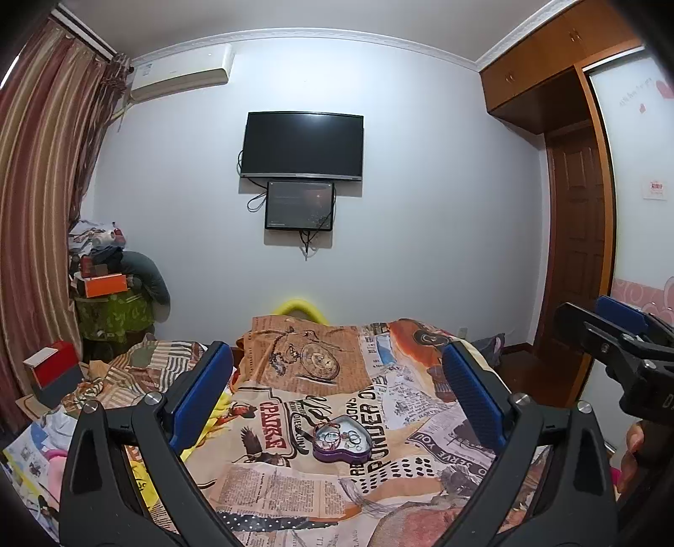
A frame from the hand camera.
The distance from the camera to the bedspread near (294, 475) is 30 cm.
The distance from the camera to the surface at (525, 318) is 187 cm.
The distance from the camera to the surface at (131, 146) is 131 cm.
The distance from the camera to the surface at (356, 227) is 159 cm.
The distance from the camera to the surface at (341, 343) is 90 cm.
The distance from the camera to the surface at (369, 292) is 166 cm.
The camera depth at the surface at (221, 418) is 42 cm.
The surface at (211, 168) has a depth from the camera of 143 cm.
